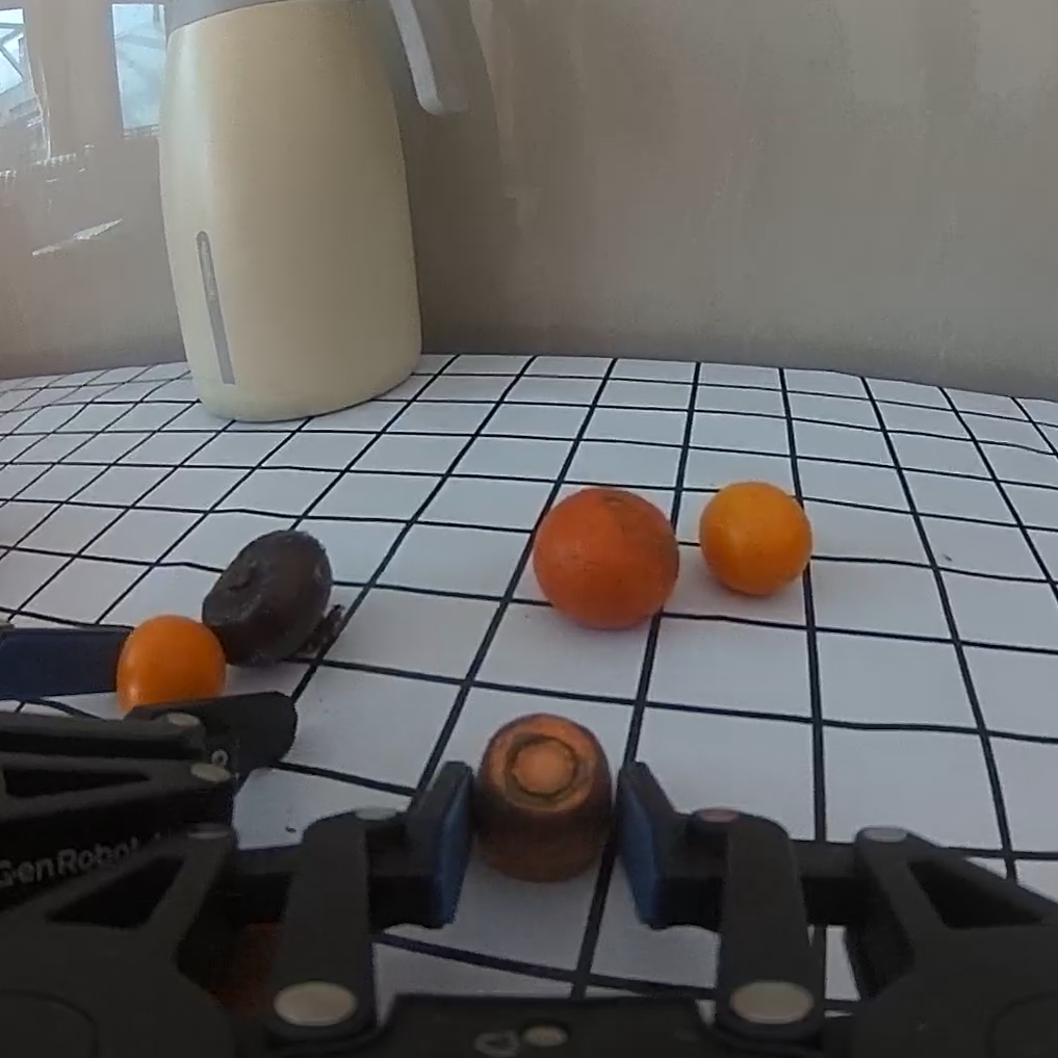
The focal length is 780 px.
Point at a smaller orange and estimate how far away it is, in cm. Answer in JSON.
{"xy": [754, 538], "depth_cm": 22.4}
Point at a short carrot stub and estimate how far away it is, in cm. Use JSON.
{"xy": [543, 797], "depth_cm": 13.3}
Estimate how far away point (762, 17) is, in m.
0.320
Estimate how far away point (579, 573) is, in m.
0.214
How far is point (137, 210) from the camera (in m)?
0.461
